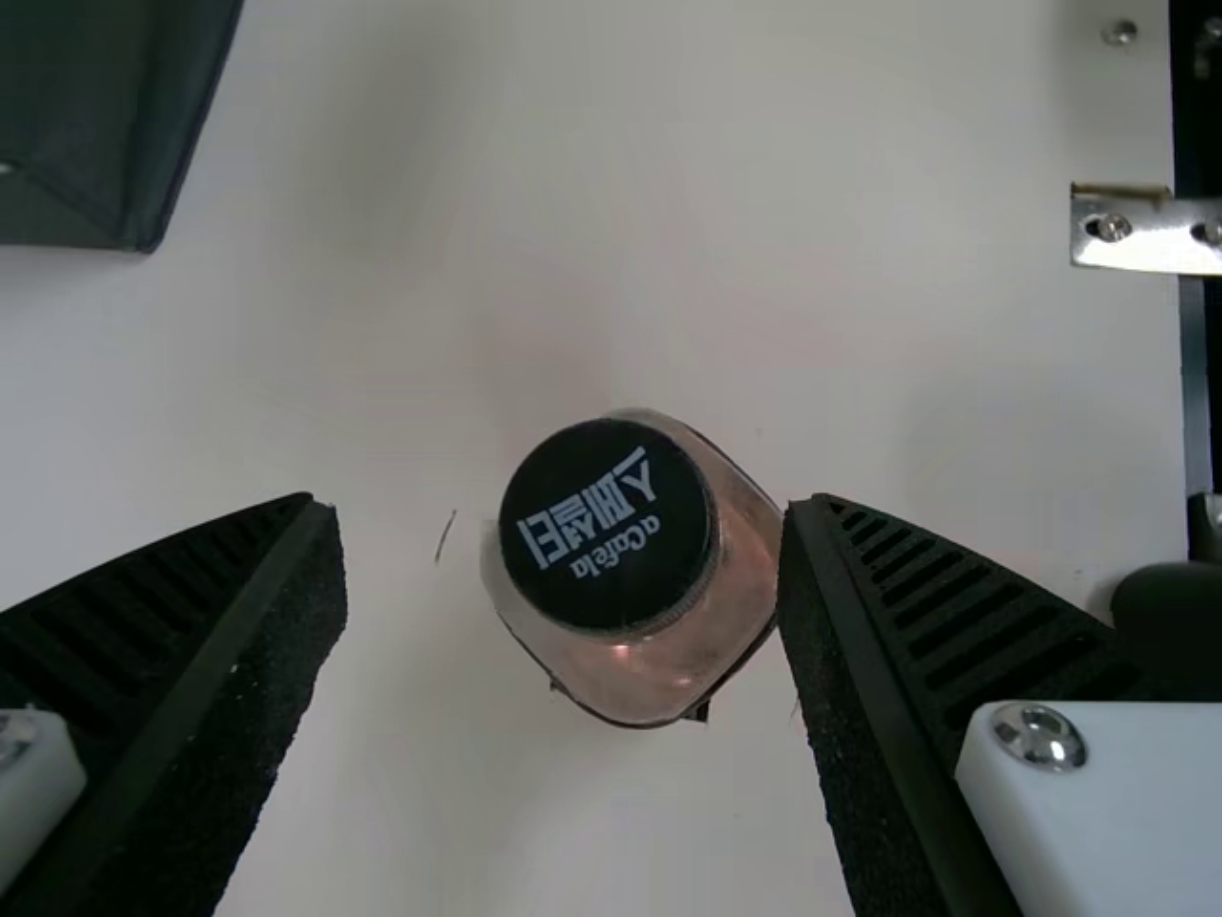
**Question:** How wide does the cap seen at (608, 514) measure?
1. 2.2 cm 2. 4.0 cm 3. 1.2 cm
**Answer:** 2

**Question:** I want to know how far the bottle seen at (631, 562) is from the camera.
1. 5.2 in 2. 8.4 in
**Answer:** 1

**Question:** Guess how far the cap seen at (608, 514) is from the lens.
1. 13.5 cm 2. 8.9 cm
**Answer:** 1

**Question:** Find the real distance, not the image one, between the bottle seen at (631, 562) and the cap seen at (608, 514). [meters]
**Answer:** 0.010 m

